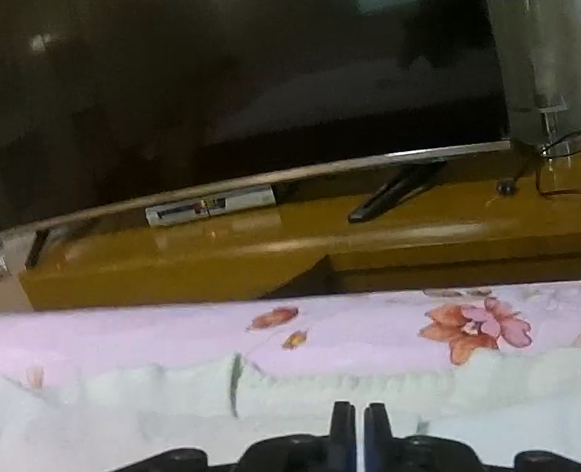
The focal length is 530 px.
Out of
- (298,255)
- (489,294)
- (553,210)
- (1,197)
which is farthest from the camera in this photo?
(1,197)

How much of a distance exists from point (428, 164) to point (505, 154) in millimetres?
149

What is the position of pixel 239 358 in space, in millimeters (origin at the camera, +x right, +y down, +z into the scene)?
(-33, 76, 333)

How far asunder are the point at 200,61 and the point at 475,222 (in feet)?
1.653

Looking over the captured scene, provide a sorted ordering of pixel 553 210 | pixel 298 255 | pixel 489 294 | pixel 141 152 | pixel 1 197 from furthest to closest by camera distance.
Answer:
pixel 1 197
pixel 141 152
pixel 298 255
pixel 553 210
pixel 489 294

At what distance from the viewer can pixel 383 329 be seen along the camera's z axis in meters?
0.327

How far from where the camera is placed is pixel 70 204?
108.4 cm

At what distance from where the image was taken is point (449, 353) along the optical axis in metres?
0.284

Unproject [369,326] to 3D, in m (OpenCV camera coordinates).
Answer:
(0.050, 0.058, 0.337)

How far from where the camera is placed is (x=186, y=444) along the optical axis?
272 millimetres

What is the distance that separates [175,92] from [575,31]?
27.54 inches

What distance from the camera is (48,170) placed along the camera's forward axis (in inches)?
42.13

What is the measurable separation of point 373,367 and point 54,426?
0.709 ft

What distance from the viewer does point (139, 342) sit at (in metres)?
0.404

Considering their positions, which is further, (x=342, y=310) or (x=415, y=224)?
(x=415, y=224)

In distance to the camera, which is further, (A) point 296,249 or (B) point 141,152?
(B) point 141,152

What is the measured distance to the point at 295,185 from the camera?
3.033 ft

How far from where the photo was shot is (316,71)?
0.777 m

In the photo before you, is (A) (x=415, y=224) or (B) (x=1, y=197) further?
(B) (x=1, y=197)

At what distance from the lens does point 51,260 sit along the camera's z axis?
1079mm

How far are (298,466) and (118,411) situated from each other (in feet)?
0.850

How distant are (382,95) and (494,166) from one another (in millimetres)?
215

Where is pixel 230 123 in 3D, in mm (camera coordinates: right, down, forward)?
(-101, -184, 867)
